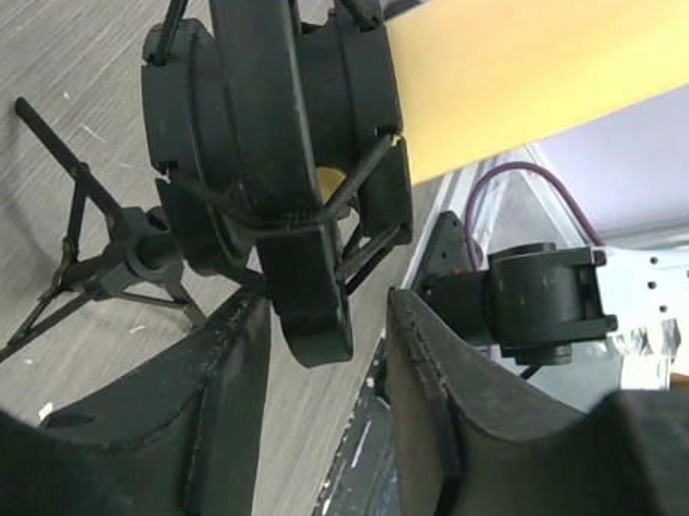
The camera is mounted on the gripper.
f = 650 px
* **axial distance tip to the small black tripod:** 74 mm
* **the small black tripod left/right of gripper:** left
